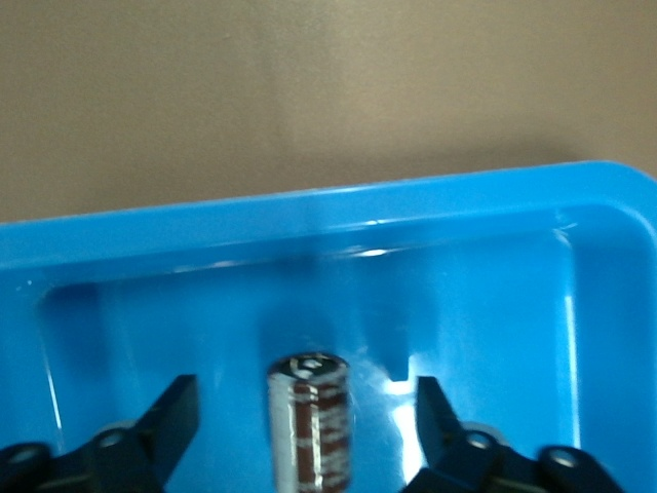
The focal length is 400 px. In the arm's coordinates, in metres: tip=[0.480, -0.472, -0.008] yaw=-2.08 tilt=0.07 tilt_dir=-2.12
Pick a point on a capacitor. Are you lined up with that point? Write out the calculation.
Capacitor: pixel (309, 392)
Spot straight below the gripper: (306, 401)
Gap right in the picture ≈ 0.001 m
Gap up in the picture ≈ 0.018 m
Picture right, in the arm's axes = (cos(yaw), sin(yaw)) = (cos(-2.08), sin(-2.08)) = (-0.487, -0.873)
Picture up, in the arm's axes = (-sin(yaw), cos(yaw)) = (0.873, -0.487)
Move = gap right × picture right + gap up × picture up = 0.001 × (-0.487, -0.873) + 0.018 × (0.873, -0.487) = (0.015, -0.010) m
Target = tip + move = (0.480, -0.472) + (0.015, -0.010) = (0.495, -0.482) m
Length of the move = √(0.015² + (-0.010)²) = 0.018 m
Lined up (within 0.02 m)? 0.018 < 0.02, so yes
